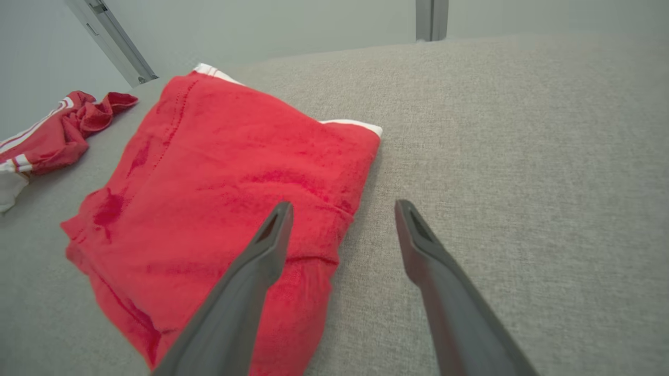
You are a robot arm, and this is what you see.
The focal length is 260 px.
How far does the camera sit from the folded red garment located at column 225, row 188 in inches? -> 5.7 inches
Depth estimate for the spot at column 607, row 94, please. Answer in inches. -> 7.7 inches
Are the camera and the spot at column 434, row 157 separated by more than 4 inches? Return a boolean. -> true
Compared with the spot at column 261, row 153, is the spot at column 151, row 51 closer to the camera? Return a boolean. -> false
Which one is closer up, the spot at column 238, row 343 or the spot at column 423, row 246? -> the spot at column 238, row 343
Looking at this photo, what's the depth of the spot at column 496, row 187 in inches? -> 6.4 inches
